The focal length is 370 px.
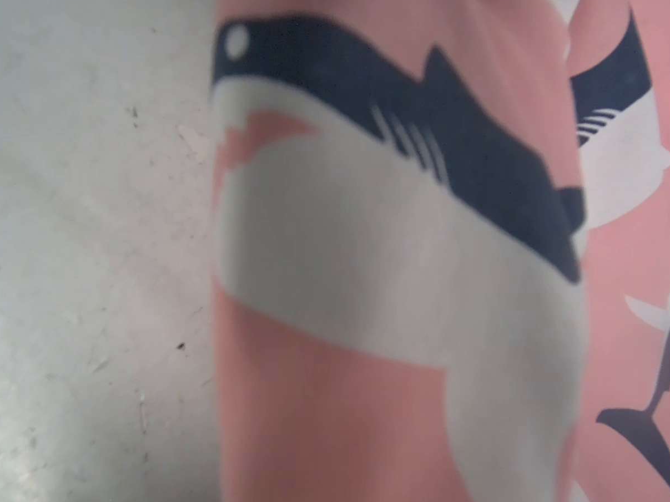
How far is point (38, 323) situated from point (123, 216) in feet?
0.092

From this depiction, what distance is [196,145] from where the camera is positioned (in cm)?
9.3

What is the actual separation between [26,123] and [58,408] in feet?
0.191

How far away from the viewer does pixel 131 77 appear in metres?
0.088

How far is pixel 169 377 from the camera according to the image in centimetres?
8.9

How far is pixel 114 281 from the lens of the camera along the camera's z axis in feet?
0.278

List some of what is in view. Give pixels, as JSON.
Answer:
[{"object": "shorts", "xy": [375, 341]}]

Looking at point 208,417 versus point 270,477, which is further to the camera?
point 208,417

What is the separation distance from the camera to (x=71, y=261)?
0.081m

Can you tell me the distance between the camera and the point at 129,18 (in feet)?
0.290

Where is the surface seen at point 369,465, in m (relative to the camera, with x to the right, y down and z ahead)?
(0.006, 0.035, 0.064)

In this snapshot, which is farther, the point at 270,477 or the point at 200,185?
the point at 200,185

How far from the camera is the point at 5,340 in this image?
2.99 inches

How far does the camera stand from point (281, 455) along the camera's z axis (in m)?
0.064

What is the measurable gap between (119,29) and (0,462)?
0.305ft

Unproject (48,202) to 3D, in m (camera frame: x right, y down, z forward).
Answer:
(-0.063, -0.010, 0.080)
